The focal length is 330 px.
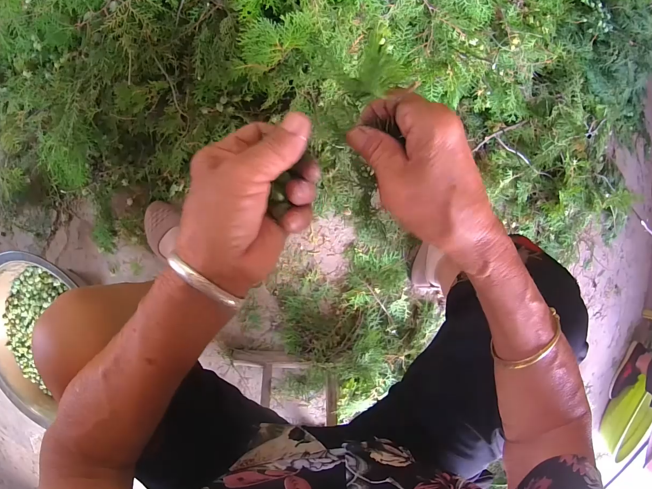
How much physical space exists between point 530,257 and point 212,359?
2.106 feet

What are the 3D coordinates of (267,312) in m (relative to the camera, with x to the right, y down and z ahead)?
(-0.119, 0.142, 0.673)

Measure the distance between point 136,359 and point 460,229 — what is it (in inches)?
8.25

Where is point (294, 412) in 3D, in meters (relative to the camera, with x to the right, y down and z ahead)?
(-0.062, 0.392, 0.701)

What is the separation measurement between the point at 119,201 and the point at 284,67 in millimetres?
444

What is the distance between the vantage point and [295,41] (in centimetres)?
38.5

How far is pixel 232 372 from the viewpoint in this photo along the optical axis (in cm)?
67.3

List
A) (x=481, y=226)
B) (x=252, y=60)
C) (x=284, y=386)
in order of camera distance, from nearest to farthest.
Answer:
(x=481, y=226) → (x=252, y=60) → (x=284, y=386)

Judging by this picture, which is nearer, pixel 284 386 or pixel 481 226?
pixel 481 226

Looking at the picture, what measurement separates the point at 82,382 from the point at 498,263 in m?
0.288

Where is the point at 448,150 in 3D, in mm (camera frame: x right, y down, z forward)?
(68, -50, 168)

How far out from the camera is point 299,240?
65.6 cm

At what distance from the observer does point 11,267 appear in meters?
0.489

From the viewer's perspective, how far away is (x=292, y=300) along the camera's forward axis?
66.6 cm

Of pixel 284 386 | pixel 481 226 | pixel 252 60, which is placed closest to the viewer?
pixel 481 226

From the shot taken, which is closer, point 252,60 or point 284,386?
point 252,60

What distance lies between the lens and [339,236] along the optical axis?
65.9cm

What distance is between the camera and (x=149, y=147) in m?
0.571

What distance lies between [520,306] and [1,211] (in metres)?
1.039

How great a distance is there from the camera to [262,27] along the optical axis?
0.352 metres

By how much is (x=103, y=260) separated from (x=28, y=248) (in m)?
0.259

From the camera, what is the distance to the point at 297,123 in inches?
7.36
